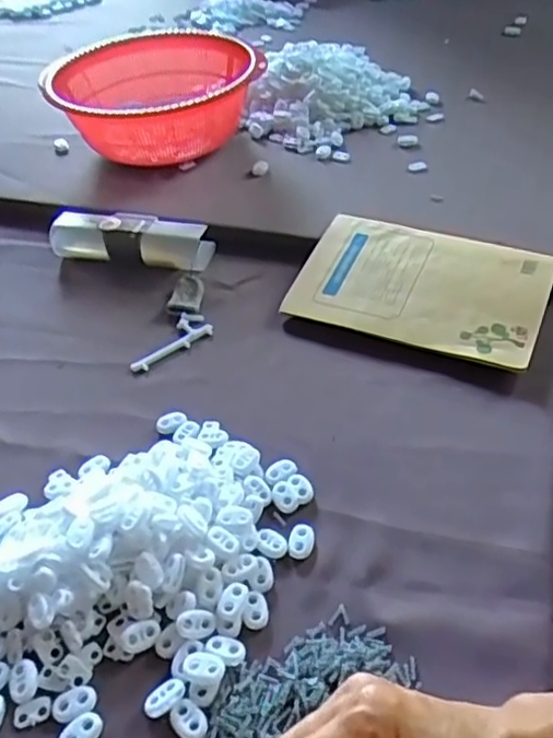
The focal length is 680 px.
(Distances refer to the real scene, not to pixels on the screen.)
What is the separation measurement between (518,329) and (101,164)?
19.81 inches

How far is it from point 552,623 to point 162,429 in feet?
0.949

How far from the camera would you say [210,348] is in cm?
58.3

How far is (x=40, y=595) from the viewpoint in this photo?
40.0 centimetres

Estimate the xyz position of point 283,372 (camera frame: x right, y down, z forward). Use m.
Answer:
(0.006, 0.002, 0.552)

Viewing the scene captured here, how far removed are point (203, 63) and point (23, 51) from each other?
1.575ft

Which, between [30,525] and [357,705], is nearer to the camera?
[357,705]

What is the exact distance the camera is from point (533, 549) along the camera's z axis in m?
0.416

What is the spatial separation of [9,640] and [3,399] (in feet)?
0.708

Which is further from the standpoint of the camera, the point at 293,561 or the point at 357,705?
the point at 293,561

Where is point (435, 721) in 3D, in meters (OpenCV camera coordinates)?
(0.063, 0.140, 0.275)

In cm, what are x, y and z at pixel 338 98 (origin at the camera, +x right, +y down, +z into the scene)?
(7.8, -33.9, 84.6)

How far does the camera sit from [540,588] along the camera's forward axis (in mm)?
400

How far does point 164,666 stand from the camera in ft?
1.261

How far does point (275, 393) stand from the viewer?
0.533 meters

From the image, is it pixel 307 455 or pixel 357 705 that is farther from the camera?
pixel 307 455

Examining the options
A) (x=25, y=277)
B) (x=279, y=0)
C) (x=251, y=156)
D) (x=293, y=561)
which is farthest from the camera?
(x=279, y=0)

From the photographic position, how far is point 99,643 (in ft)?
1.317

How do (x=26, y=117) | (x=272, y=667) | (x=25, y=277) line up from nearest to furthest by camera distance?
(x=272, y=667)
(x=25, y=277)
(x=26, y=117)

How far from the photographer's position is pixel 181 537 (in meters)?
0.419

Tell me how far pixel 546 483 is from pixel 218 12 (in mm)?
1069

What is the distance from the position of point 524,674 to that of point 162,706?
194 millimetres

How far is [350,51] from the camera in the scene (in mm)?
974
